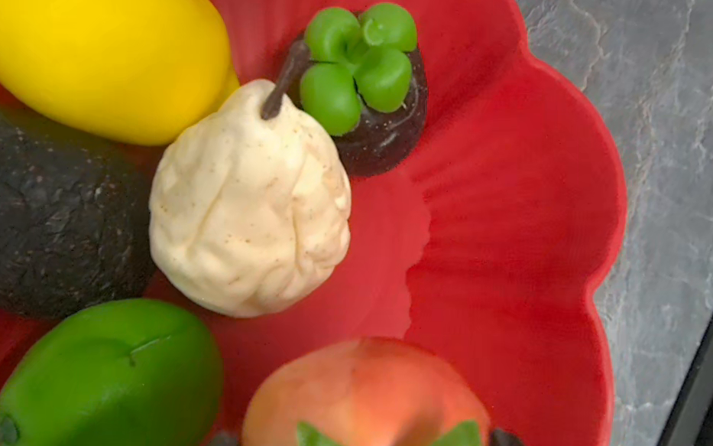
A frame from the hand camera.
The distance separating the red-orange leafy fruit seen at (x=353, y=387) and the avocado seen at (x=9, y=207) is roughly twelve centimetres.
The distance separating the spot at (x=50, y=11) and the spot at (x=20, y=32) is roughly one centimetre.
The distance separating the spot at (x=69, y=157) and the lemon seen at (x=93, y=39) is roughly four centimetres.
